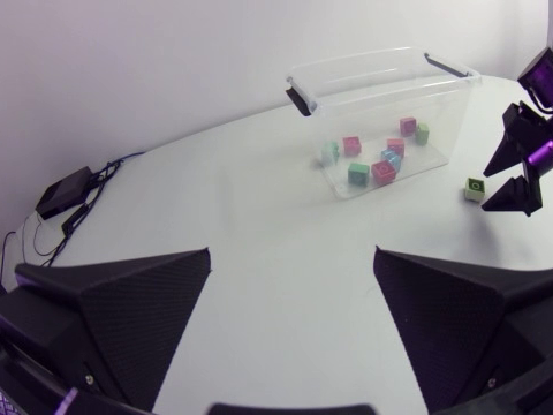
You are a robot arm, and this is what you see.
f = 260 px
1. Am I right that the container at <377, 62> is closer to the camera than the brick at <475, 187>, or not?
No.
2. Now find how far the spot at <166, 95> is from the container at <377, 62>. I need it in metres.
The distance is about 0.533 m.
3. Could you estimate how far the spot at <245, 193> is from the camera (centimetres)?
Roughly 47.4 cm.
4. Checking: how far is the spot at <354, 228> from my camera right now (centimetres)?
I'd say 36.5 cm.
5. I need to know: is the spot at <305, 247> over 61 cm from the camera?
No.
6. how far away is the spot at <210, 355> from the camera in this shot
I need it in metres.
Estimated at 0.283 m.
